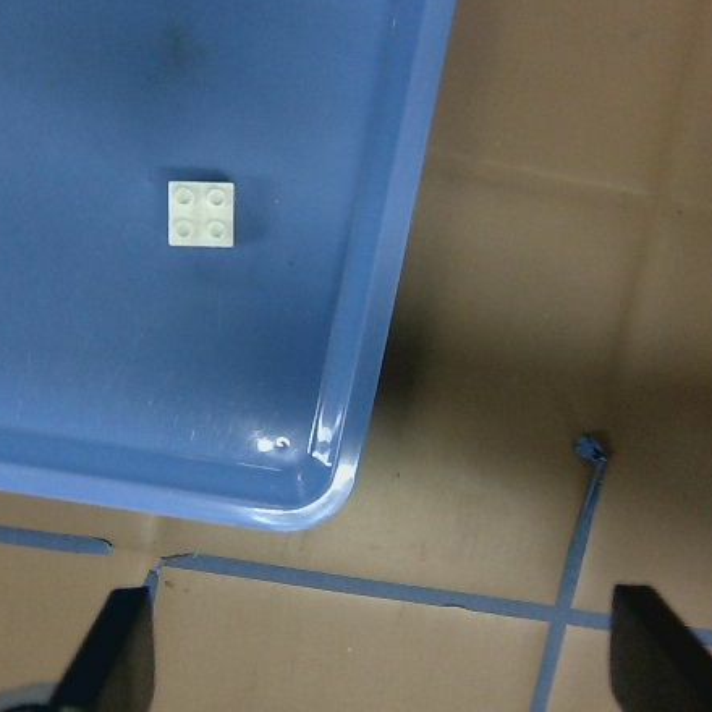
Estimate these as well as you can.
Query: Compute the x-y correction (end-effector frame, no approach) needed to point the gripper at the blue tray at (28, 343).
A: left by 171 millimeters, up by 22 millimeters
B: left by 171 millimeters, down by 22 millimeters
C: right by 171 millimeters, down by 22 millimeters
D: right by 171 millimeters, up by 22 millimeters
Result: A
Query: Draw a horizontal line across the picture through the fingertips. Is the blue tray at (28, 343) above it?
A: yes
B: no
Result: A
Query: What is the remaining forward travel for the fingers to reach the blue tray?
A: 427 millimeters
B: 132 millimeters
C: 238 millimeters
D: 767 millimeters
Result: C
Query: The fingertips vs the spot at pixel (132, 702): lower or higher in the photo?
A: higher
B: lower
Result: A
